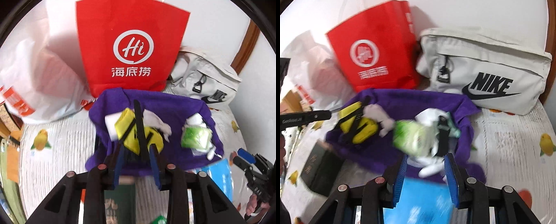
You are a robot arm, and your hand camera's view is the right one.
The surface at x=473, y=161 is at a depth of 0.204 m.
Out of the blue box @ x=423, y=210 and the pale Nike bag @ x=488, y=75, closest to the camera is the blue box.
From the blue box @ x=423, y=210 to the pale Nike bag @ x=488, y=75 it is 0.265 m.
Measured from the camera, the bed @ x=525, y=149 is 0.188 m away.
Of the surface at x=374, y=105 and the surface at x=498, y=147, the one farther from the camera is the surface at x=374, y=105.
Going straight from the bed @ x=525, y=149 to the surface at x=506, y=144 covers 0.053 m.
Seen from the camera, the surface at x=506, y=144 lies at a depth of 0.211 m.
